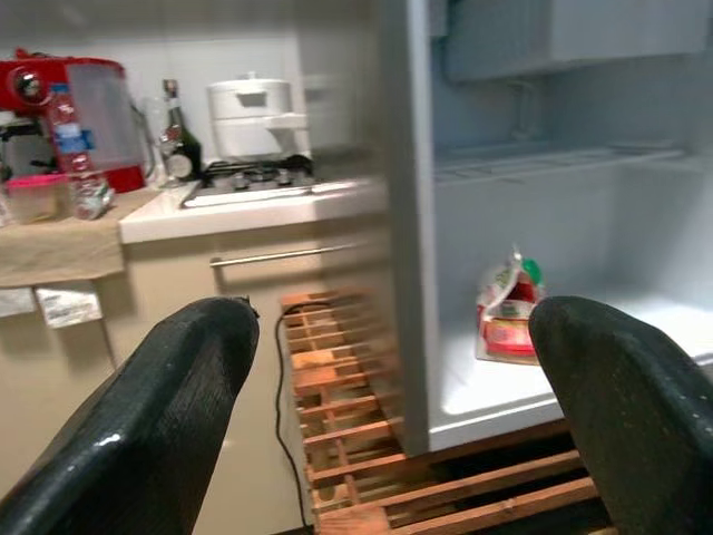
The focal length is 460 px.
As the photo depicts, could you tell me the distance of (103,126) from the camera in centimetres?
92.2

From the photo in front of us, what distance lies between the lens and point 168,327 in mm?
78

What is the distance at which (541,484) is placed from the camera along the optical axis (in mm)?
386

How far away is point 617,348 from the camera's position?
0.236 ft

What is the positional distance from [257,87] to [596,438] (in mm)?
980

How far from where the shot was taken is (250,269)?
77.8cm

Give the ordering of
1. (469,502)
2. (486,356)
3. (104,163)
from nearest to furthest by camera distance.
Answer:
(469,502)
(486,356)
(104,163)

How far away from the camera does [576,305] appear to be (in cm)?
8.8

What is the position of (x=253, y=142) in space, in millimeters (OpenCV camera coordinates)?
(-226, -264, 961)

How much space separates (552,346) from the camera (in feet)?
0.307

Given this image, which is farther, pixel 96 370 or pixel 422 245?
pixel 96 370

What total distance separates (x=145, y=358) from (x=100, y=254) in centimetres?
71.8

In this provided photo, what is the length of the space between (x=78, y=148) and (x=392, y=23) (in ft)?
2.381

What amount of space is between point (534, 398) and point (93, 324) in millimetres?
677

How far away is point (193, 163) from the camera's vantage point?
42.74 inches

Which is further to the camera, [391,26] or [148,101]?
[148,101]

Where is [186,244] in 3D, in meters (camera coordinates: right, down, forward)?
(-0.283, -0.036, 0.740)

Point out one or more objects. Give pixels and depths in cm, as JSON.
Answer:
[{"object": "carton", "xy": [508, 312], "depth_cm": 45.9}]
